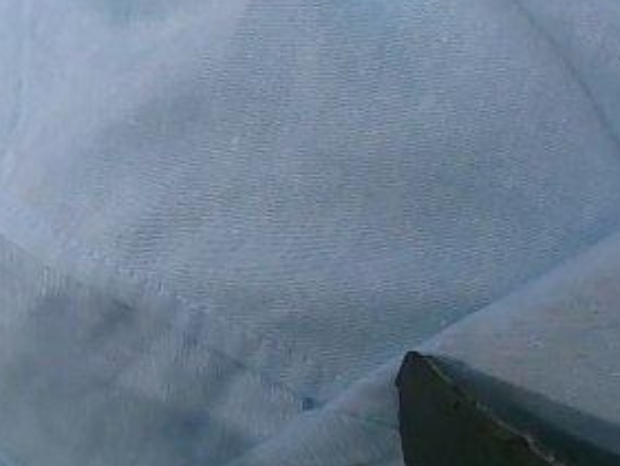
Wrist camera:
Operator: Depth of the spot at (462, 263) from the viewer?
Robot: 0.153 m.
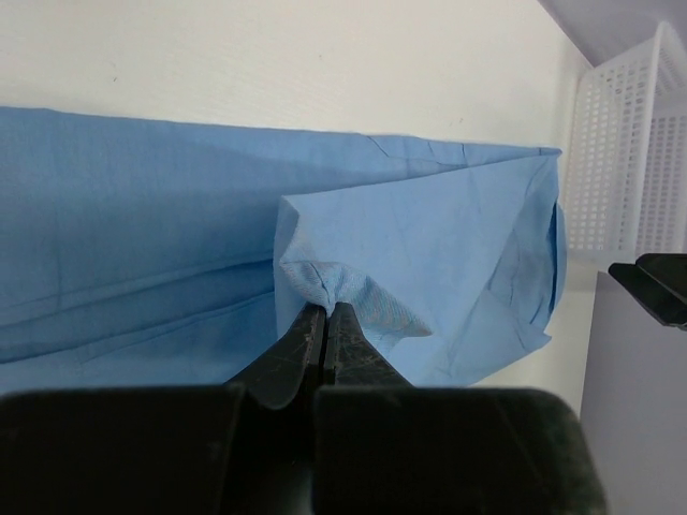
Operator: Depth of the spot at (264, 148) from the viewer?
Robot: 0.280 m.
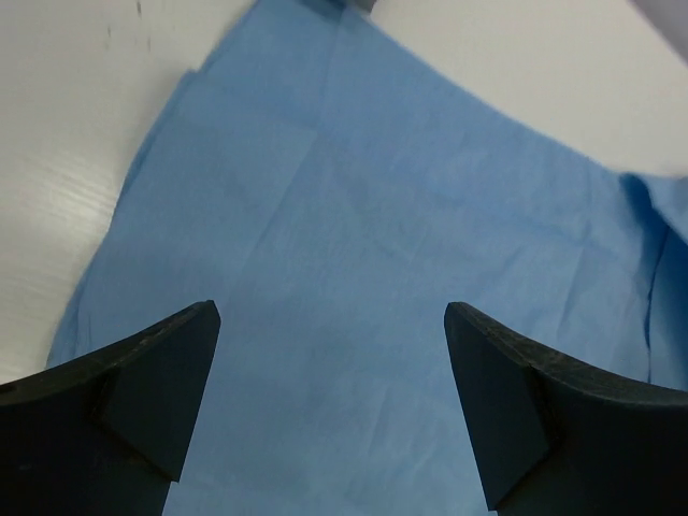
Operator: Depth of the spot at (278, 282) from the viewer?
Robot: 0.275 m.
